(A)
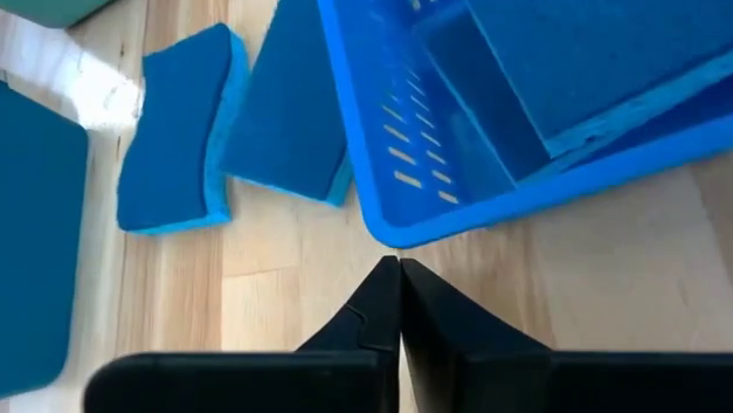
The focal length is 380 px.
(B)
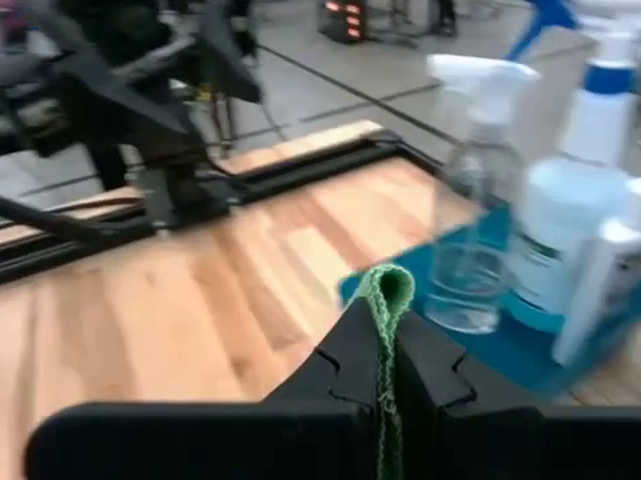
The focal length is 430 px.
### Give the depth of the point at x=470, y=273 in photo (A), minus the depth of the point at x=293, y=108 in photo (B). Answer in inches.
-131.2 inches

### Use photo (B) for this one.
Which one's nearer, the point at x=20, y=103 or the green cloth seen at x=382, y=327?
the green cloth seen at x=382, y=327

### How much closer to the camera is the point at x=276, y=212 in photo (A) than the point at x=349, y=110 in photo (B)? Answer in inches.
125.7 inches

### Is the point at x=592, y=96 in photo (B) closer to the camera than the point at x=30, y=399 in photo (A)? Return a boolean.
false

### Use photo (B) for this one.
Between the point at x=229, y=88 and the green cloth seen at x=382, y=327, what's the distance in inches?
roughly 10.4 inches

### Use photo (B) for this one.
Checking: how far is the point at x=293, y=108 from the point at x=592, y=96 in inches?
roughly 130.3 inches

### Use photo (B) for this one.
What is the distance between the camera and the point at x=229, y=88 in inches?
roughly 12.1 inches

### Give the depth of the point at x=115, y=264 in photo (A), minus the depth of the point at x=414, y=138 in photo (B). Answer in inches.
-104.5 inches

